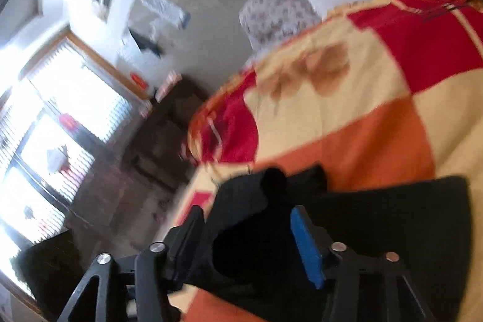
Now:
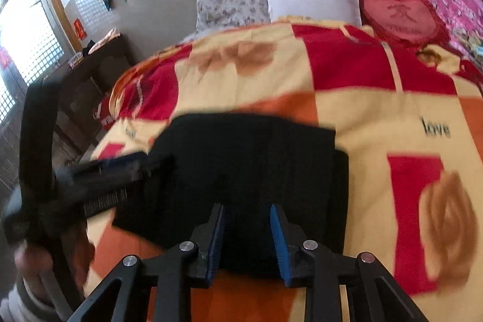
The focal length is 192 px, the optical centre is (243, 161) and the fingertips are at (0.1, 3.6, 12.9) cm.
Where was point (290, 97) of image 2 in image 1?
[387, 110]
